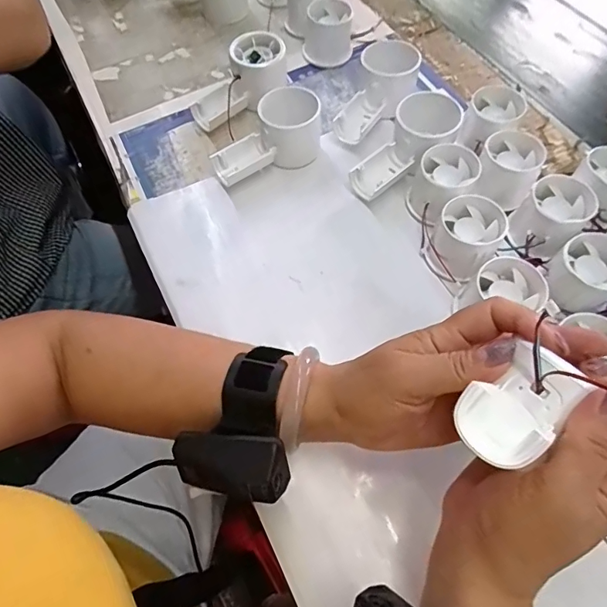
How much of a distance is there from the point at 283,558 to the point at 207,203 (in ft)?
1.003

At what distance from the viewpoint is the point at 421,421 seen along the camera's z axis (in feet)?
0.863

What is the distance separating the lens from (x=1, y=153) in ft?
1.830

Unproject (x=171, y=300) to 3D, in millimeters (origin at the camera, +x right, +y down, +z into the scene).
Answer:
(-114, -2, 393)

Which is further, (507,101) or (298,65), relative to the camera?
(298,65)

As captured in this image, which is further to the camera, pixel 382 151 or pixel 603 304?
pixel 382 151

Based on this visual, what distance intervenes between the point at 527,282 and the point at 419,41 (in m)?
0.370

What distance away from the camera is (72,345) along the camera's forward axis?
0.304 meters

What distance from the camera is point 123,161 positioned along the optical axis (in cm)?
46.9

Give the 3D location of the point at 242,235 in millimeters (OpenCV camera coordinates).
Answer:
(-57, -64, 423)

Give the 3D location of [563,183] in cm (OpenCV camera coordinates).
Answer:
(21.9, -10.2, 38.8)

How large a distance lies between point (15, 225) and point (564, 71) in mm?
699

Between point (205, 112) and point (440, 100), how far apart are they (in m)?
0.237

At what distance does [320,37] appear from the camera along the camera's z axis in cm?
51.1

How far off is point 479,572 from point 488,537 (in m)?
0.018

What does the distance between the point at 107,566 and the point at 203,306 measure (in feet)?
0.667

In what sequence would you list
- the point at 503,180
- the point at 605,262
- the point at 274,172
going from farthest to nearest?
the point at 274,172 → the point at 503,180 → the point at 605,262

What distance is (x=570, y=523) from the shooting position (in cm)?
20.7

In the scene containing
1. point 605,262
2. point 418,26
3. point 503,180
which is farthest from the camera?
point 418,26

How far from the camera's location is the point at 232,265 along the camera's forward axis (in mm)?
406

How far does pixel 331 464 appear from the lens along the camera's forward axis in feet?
1.052

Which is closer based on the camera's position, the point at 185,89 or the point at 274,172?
the point at 274,172

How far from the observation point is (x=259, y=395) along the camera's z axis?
0.282 meters
